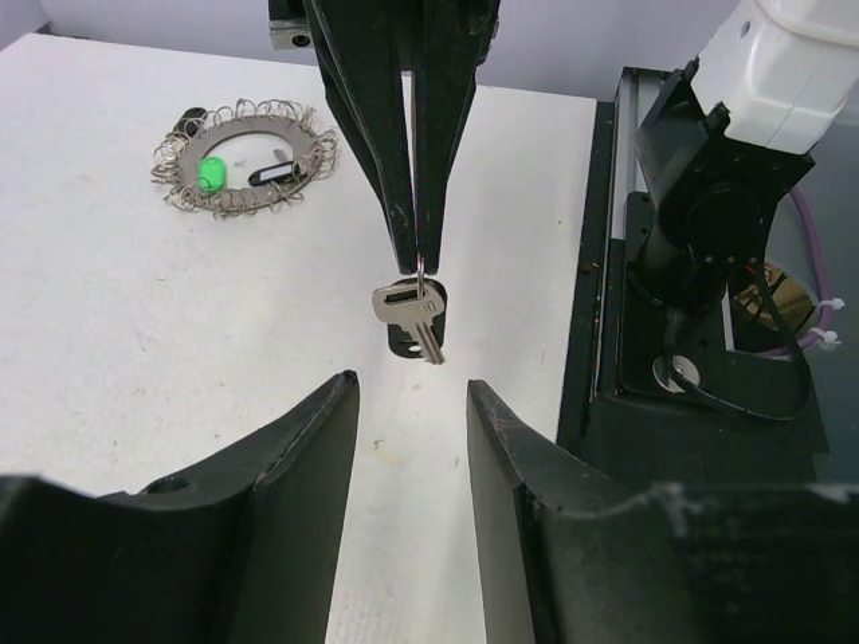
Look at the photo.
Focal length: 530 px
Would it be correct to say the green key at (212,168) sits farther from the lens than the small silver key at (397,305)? Yes
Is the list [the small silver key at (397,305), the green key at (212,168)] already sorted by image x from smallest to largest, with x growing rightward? No
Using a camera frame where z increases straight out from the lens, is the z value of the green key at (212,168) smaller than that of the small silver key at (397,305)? No
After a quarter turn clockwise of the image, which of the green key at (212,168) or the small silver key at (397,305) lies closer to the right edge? The green key
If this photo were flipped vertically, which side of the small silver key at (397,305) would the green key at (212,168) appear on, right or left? Left
